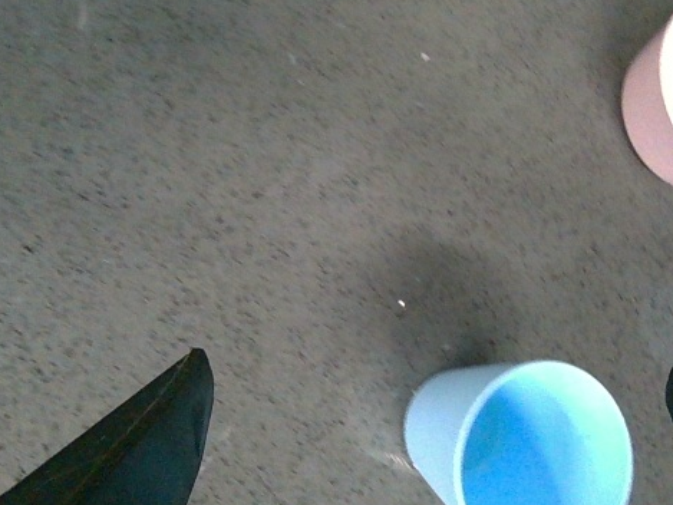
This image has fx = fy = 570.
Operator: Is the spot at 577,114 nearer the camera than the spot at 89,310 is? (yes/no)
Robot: no
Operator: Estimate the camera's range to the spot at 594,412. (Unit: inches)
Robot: approximately 8.6 inches
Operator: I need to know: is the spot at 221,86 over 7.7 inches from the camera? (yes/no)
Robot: yes
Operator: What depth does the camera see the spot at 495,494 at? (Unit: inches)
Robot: approximately 9.9 inches
